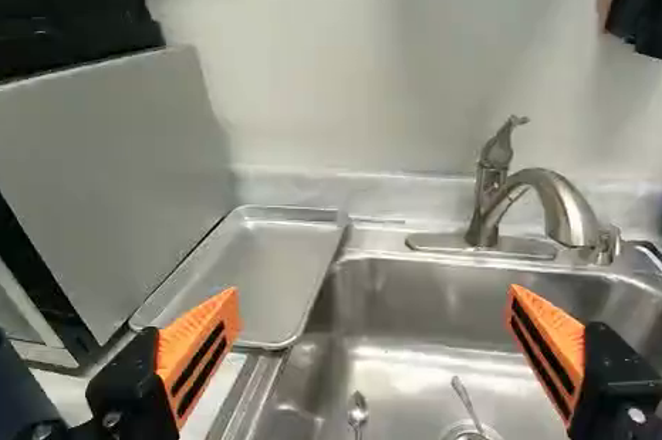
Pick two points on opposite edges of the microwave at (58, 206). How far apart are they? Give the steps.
Actual span ≈ 31.1 cm
Edge pixels: (34, 76), (87, 363)
Span in pixels = √((87 - 34)² + (363 - 76)²) = 292 px
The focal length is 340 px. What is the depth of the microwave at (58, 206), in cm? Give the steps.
Distance from the camera = focal length × actual span / span in pixels = 340 × 31.1 / 292 = 36.2 cm
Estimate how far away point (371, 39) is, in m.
0.553
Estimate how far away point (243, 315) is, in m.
0.480
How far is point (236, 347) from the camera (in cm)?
43.9
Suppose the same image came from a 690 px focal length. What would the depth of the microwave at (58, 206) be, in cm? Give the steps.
Distance from the camera = focal length × actual span / span in pixels = 690 × 31.1 / 292 = 73.5 cm
